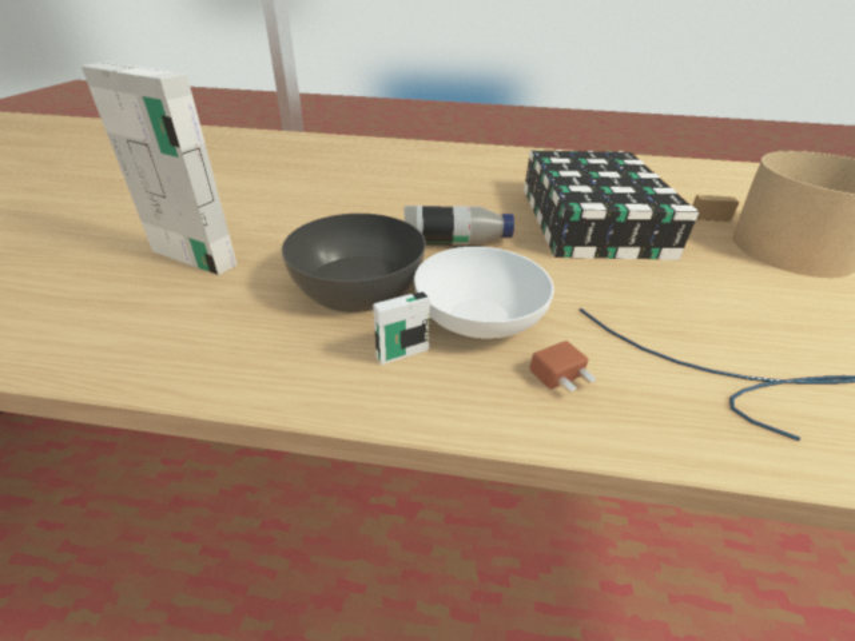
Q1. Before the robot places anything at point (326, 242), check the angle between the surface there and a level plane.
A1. 67 deg

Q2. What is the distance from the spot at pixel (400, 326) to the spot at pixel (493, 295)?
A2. 14 centimetres

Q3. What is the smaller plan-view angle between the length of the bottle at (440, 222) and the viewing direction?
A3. 87 deg

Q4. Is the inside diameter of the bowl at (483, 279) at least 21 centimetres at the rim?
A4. nope

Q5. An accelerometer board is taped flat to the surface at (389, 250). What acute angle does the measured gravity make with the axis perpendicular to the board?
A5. 58 deg

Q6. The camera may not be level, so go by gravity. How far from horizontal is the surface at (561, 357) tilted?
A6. 0 deg

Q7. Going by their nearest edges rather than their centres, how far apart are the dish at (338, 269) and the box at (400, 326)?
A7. 5 centimetres

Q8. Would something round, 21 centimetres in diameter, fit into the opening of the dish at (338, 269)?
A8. nope

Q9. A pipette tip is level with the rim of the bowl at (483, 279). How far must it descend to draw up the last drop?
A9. 4 centimetres

